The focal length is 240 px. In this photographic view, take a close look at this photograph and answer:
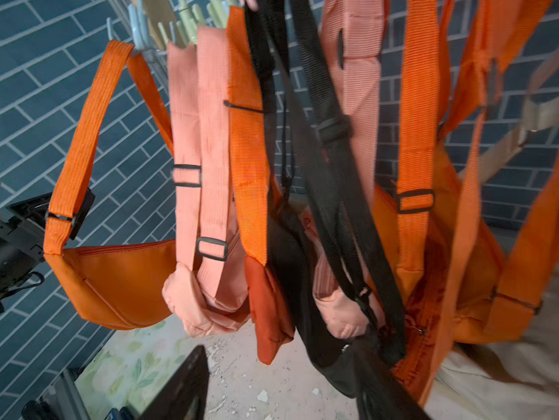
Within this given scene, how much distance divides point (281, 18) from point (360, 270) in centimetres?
23.7

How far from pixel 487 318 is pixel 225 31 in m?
0.40

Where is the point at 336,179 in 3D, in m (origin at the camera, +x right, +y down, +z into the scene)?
(0.055, -0.027, 0.229)

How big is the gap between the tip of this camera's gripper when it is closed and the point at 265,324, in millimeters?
201

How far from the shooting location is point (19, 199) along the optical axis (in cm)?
50.4

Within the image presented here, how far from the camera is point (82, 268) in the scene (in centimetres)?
28.2

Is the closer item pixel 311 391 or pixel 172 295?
pixel 172 295

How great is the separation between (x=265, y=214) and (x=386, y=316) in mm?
172

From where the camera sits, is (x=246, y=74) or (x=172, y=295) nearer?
(x=246, y=74)

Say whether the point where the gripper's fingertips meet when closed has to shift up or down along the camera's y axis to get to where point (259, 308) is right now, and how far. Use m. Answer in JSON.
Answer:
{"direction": "down", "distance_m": 0.057}

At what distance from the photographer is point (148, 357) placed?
0.56 m

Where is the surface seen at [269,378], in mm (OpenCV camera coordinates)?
(-20, 301, 443)

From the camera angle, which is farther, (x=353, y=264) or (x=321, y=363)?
(x=321, y=363)

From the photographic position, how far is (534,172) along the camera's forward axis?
1.296ft

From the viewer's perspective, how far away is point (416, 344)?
299 millimetres

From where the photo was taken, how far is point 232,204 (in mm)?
341

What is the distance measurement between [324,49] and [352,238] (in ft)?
0.55

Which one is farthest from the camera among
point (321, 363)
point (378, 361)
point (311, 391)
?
point (311, 391)

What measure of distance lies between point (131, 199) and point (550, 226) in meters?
0.81

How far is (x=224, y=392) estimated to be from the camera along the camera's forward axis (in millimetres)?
450

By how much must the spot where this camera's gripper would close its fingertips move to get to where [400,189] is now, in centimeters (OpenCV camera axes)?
(11.3, -7.1, 12.8)

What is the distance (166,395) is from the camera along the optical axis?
63 millimetres

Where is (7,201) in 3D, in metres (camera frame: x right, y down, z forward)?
(-0.583, -0.017, 0.490)

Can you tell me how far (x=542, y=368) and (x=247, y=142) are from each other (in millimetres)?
357

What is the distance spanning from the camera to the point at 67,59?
0.54 metres

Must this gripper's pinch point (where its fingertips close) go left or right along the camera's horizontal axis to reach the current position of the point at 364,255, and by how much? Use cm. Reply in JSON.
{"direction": "right", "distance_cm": 9.0}

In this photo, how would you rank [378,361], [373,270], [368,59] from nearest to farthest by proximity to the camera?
1. [378,361]
2. [368,59]
3. [373,270]
